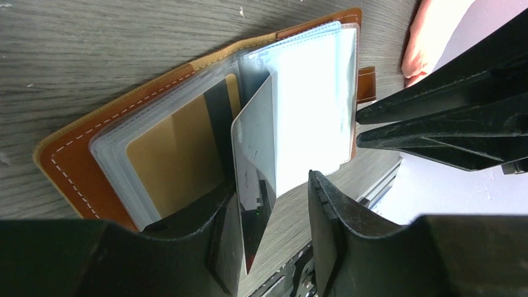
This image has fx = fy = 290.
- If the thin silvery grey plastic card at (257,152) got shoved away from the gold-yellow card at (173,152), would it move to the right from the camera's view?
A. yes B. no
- A
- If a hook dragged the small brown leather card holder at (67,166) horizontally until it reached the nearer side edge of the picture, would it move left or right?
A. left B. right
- A
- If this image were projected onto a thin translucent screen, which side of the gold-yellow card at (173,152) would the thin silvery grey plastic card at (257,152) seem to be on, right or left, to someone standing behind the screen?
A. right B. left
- B
